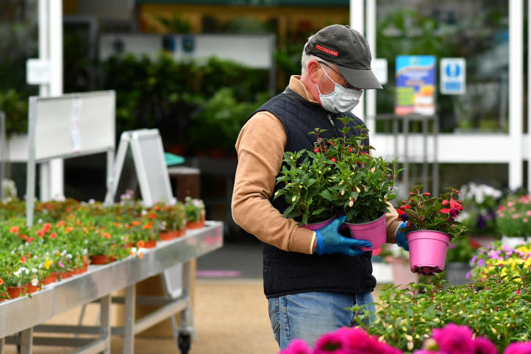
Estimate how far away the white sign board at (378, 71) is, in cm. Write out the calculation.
Edges: (381, 58), (381, 84)
Actual size ≈ 17.3 cm
Size in the image = 84 − 58 = 26 px
Focal length ≈ 1810 px
Depth = focal length × actual size / size in the image = 1810 × 17.3 / 26 = 1204.3 cm
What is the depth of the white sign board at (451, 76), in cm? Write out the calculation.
Edges: (452, 57), (452, 95)
Actual size ≈ 24.6 cm
Size in the image = 95 − 57 = 38 px
Depth = focal length × actual size / size in the image = 1810 × 24.6 / 38 = 1171.7 cm
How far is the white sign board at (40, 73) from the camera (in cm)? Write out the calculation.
Edges: (38, 58), (38, 85)
Actual size ≈ 17.4 cm
Size in the image = 85 − 58 = 27 px
Depth = focal length × actual size / size in the image = 1810 × 17.4 / 27 = 1166.4 cm
